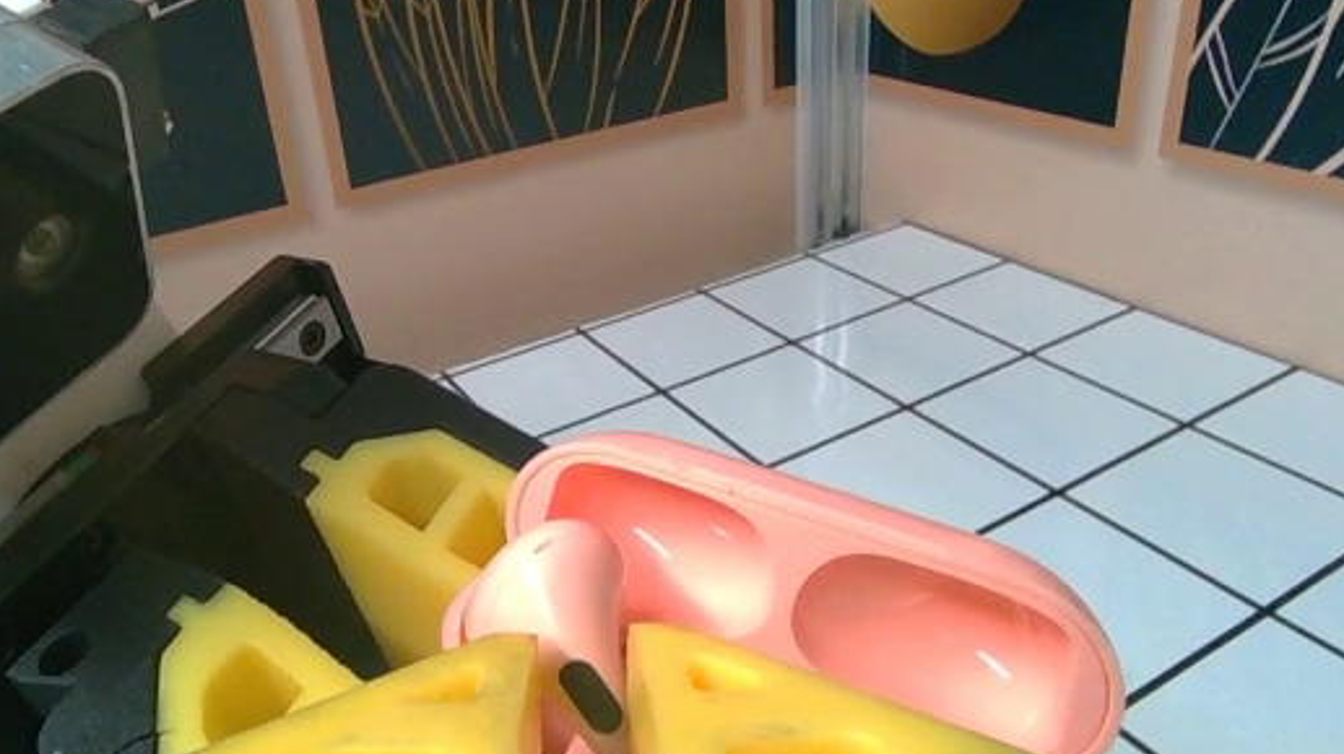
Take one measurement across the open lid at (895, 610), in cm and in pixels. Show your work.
Physical span: about 5.9 cm
Edge pixels: (510, 494), (1122, 679)
Span in pixels = sqrt((1122 - 510)^2 + (679 - 494)^2) = 639 px
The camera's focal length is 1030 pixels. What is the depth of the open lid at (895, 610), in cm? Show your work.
Distance = focal length * physical span / span in pixels = 1030 * 5.9 / 639 = 9.5 cm
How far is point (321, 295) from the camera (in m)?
0.17
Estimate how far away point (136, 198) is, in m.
0.11
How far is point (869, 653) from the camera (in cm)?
10.0
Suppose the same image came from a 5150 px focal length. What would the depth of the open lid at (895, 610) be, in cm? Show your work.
Distance = focal length * physical span / span in pixels = 5150 * 5.9 / 639 = 47.6 cm
